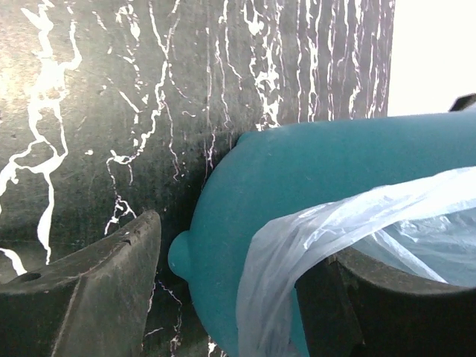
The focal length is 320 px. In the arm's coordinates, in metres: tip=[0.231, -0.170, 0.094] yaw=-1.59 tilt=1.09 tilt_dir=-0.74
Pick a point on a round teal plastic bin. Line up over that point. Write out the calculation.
Round teal plastic bin: at (295, 166)
Going straight down, the gripper lands at: (115, 196)
Gap right in the image ≈ 0.048 m
Gap up in the image ≈ 0.022 m
Image right, in the arm's axes = (cos(yaw), sin(yaw)) = (cos(-1.59), sin(-1.59)) = (-0.019, -1.000)
Image up, in the arm's axes = (-sin(yaw), cos(yaw)) = (1.000, -0.019)
Move = gap right * image right + gap up * image up = 0.048 * (-0.019, -1.000) + 0.022 * (1.000, -0.019) = (0.021, -0.048) m
Target = tip + move = (0.231, -0.170) + (0.021, -0.048) = (0.252, -0.218) m
Distance to move = sqrt(0.021^2 + (-0.048)^2) = 0.052 m
Lined up before the move (within 0.02 m)? 0.052 >= 0.02, so no
